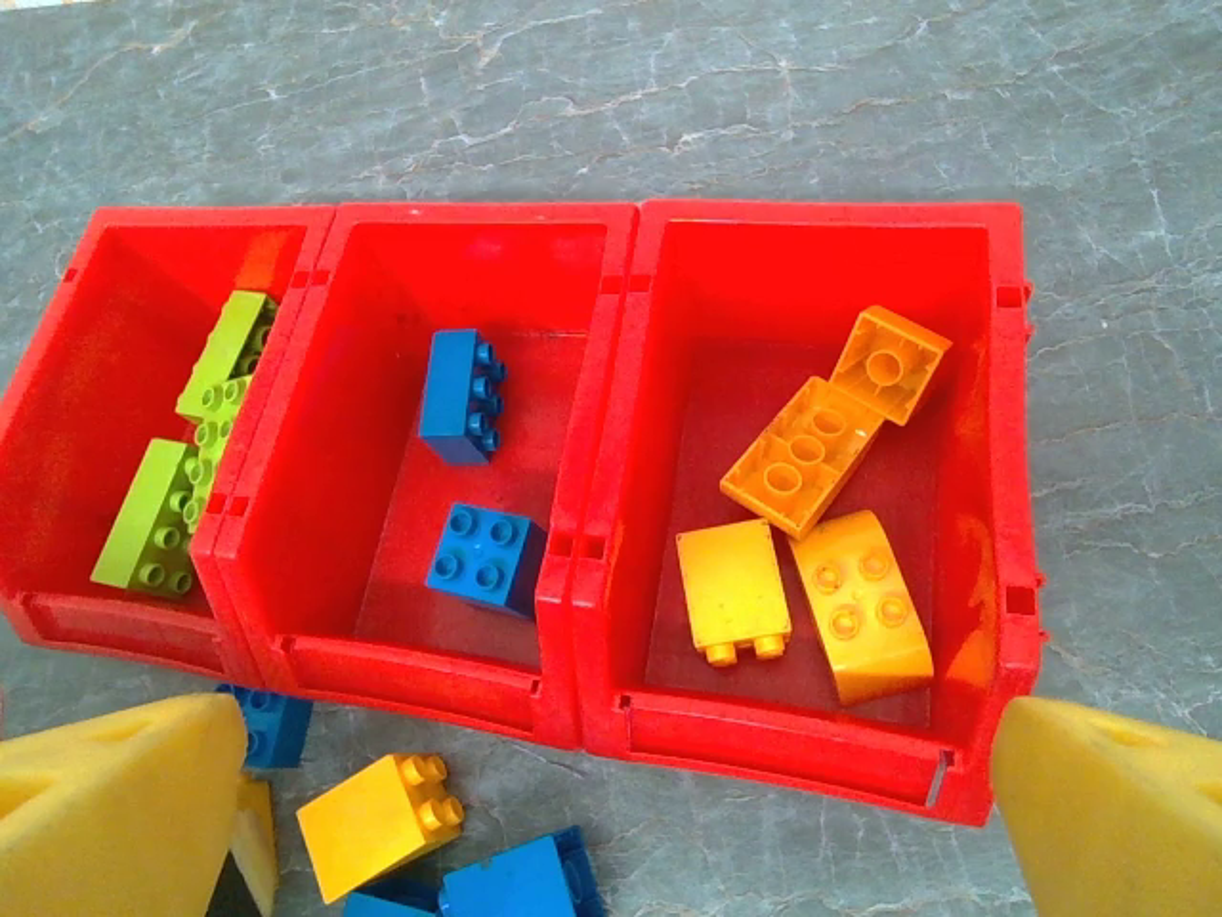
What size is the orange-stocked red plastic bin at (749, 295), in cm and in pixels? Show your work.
Actual size: about 18.1 cm
Edges: (803, 788), (810, 205)
Size in pixels = sqrt((810 - 803)^2 + (788 - 205)^2) = 583 px
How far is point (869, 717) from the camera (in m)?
0.25
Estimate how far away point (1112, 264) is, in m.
0.29
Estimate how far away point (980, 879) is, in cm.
23.1
